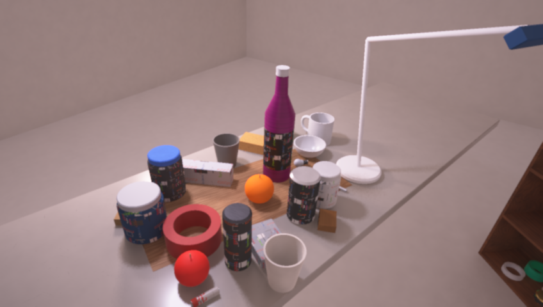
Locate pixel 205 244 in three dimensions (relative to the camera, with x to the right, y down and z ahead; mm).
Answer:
(-128, 177, 620)

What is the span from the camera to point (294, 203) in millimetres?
697

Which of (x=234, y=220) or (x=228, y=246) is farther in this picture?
(x=228, y=246)

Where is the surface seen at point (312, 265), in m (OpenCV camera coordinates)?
(0.082, 0.222, 0.637)

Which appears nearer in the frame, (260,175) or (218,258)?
(218,258)

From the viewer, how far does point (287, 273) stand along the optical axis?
21.23 inches

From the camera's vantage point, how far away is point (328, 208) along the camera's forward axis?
0.778m

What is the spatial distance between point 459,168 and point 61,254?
8.766 ft

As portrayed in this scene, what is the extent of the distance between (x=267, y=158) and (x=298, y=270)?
33.9cm

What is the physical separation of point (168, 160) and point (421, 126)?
91.0 cm

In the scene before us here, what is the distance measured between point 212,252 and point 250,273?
0.090 metres

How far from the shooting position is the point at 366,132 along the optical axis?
1.116 m

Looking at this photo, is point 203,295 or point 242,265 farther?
point 242,265

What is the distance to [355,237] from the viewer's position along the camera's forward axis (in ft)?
2.309

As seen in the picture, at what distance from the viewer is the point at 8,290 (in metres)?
0.565

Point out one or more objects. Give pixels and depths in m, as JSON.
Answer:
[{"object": "mug", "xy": [319, 128], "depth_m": 0.988}, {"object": "block", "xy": [327, 220], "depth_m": 0.714}, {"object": "cup", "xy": [283, 255], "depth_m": 0.608}]

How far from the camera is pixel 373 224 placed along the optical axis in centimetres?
74.4

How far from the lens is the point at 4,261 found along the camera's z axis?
2.015 ft
